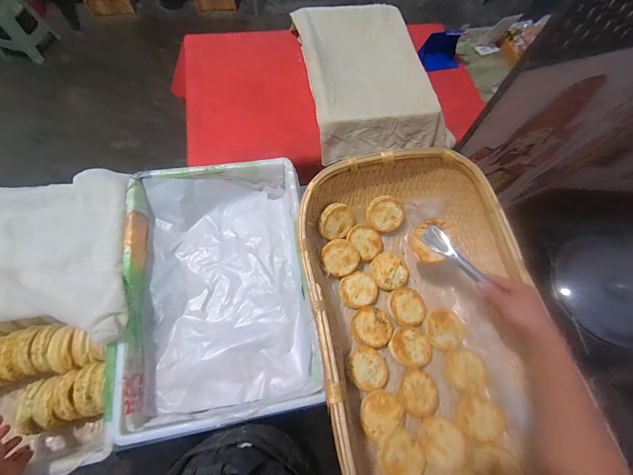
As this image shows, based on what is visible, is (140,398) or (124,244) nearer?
(140,398)

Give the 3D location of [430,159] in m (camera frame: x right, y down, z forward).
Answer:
(0.282, -0.193, 0.732)

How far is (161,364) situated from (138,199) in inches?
16.10

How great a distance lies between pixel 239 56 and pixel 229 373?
1224mm

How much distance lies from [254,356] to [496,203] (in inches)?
26.53

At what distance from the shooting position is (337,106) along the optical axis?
1022 mm

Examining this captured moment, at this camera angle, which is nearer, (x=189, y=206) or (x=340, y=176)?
(x=340, y=176)

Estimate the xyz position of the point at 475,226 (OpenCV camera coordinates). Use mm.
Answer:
(416, -28, 777)

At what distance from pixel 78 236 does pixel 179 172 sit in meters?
0.271

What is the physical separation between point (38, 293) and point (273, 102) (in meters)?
0.967

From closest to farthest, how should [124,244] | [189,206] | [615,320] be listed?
[124,244], [189,206], [615,320]

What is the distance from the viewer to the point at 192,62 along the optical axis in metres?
1.188

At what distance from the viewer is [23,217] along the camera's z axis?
705 mm

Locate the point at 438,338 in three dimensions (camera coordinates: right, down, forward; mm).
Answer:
(300, 249, 733)

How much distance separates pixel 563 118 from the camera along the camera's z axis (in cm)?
75.1

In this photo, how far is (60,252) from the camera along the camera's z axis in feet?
2.216

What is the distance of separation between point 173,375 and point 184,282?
0.706 ft

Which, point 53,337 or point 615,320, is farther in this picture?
point 615,320

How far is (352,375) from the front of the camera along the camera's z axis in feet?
2.209

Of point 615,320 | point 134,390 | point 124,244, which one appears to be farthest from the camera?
point 615,320

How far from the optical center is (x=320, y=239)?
76.1 centimetres

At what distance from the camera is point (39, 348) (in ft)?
2.002

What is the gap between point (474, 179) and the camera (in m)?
0.731
